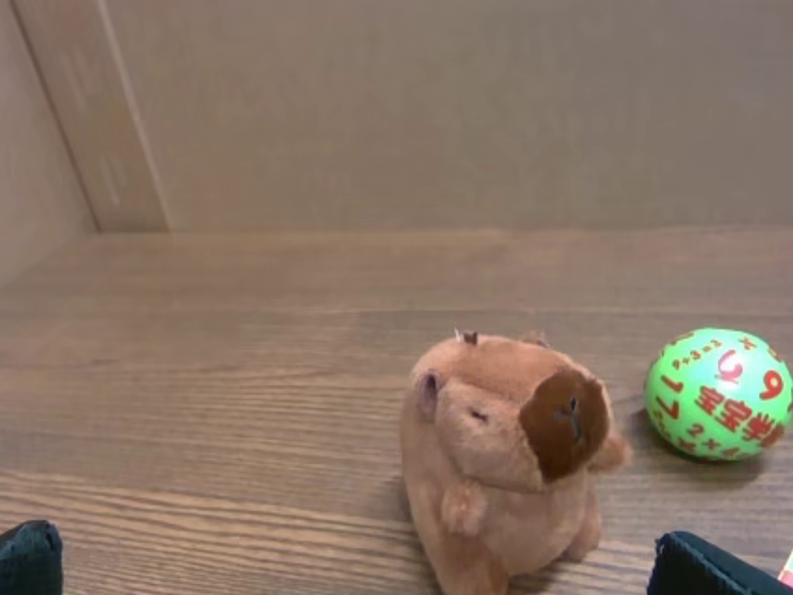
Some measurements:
The brown plush animal: how wide?
(A) 3.5 inches
(B) 5.6 inches
(C) 2.3 inches
A
I'm wondering how far the brown plush animal at (511, 438) is from the green ball at (719, 382).
(A) 2.4 inches
(B) 5.2 inches
(C) 24.2 inches
(D) 11.2 inches
B
